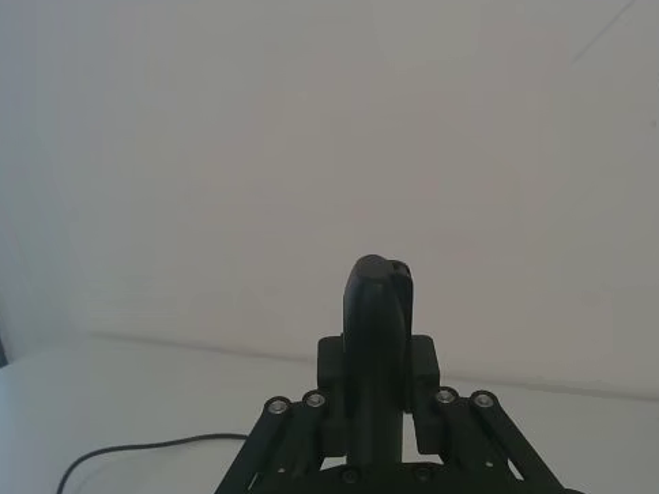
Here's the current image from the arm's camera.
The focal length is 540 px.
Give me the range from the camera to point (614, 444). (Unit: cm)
50.7 centimetres or so.

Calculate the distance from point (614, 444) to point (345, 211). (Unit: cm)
I get 37.0 centimetres.

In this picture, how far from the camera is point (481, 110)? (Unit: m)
It's 0.545 metres away.

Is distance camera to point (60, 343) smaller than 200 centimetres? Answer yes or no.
Yes

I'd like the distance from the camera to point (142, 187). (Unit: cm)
Depth: 70.6 centimetres.

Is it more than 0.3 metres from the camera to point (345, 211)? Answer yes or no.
Yes

